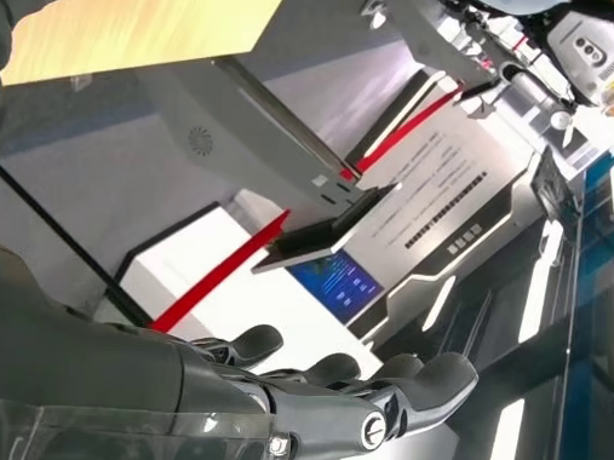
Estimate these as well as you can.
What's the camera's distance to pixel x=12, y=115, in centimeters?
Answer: 164.6 cm.
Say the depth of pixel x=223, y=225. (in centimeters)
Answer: 373.5 cm.
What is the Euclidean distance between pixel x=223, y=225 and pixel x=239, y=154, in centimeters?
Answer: 218.7 cm.
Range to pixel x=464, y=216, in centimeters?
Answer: 551.5 cm.
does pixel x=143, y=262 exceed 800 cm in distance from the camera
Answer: No.
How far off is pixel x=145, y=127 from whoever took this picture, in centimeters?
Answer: 226.8 cm.
